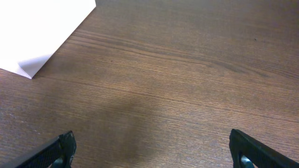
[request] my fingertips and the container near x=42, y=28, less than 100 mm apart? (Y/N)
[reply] N
